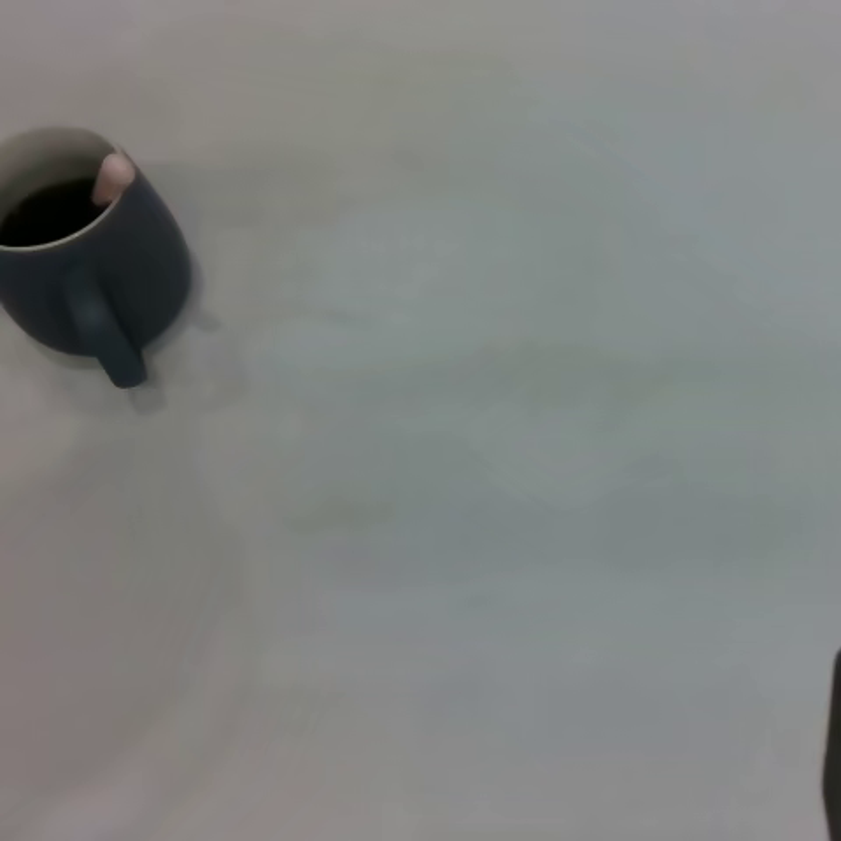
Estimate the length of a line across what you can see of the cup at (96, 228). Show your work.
Actual size ≈ 11.0 cm
Opposite edges: (96, 134), (96, 358)
Apparent size = 358 - 134 = 224 px
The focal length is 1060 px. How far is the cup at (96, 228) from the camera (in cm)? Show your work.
Depth = focal length * actual size / apparent size = 1060 * 11.0 / 224 = 52.1 cm
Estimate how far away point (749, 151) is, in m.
0.622
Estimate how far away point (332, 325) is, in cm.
56.0
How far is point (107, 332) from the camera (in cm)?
50.3
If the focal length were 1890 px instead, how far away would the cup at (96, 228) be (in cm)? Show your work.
Depth = focal length * actual size / apparent size = 1890 * 11.0 / 224 = 92.8 cm
